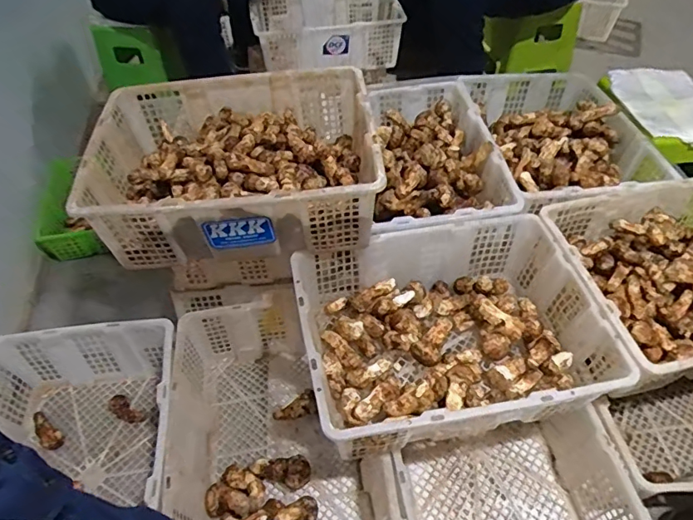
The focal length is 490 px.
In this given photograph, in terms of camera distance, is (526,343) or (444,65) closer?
(526,343)

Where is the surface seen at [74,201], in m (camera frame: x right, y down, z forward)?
(-0.411, -0.088, 0.738)

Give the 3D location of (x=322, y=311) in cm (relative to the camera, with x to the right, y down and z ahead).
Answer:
(-4.8, 10.6, 100.0)

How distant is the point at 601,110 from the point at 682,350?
2.068 feet

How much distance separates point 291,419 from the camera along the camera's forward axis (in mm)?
988

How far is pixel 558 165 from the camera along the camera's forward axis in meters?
0.98

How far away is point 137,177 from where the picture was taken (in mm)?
921

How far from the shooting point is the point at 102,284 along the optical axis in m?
1.31

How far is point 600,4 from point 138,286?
7.157ft

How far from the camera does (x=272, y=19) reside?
196.6 cm

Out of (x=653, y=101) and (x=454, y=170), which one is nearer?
(x=454, y=170)

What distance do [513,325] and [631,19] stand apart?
2.25 meters

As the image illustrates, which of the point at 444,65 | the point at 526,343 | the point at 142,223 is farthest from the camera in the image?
the point at 444,65

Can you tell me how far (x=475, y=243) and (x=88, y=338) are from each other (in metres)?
0.80

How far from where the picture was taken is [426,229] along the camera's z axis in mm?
907

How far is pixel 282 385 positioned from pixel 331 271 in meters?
0.30

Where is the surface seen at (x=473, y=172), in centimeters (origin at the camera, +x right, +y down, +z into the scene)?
(28.0, -19.3, 107.8)

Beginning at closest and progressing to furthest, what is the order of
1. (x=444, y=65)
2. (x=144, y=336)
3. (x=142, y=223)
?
(x=142, y=223)
(x=144, y=336)
(x=444, y=65)

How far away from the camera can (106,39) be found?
1.65 m

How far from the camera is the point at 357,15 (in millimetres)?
2029

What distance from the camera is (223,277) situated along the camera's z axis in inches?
40.54

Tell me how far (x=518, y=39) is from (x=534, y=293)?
1293 millimetres

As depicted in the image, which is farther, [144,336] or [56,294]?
[56,294]
